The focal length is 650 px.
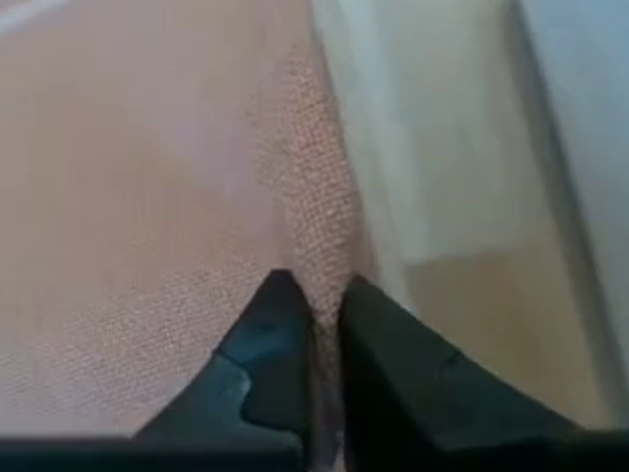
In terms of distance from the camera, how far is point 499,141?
202mm

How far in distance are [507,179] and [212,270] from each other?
0.09 metres

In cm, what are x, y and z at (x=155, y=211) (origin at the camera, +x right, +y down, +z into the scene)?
(-4.5, -0.7, 18.1)

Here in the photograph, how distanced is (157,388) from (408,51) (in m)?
0.13

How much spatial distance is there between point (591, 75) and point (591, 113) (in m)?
0.01

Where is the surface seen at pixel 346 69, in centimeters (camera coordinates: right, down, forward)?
(1.0, -5.2, 20.2)

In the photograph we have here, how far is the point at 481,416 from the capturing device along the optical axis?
0.06m

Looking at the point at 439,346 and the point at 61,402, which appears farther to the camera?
the point at 61,402

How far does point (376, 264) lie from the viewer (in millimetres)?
193

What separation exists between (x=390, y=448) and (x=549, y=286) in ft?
0.45

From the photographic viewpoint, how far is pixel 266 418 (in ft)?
0.20

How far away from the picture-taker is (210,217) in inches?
7.12

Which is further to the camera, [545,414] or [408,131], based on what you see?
[408,131]

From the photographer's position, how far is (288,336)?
80 mm

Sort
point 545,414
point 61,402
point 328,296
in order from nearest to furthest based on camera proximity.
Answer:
point 545,414 → point 328,296 → point 61,402

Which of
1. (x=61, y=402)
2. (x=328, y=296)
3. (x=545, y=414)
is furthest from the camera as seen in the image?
(x=61, y=402)

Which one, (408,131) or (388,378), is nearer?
(388,378)

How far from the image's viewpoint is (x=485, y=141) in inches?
7.95

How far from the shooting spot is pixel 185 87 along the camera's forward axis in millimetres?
188

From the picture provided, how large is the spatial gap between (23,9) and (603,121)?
174 mm

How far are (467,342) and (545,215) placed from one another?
0.147 ft

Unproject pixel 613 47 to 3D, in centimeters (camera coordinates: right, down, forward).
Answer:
(7.6, -4.8, 17.1)

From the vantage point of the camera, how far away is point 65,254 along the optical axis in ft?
0.59
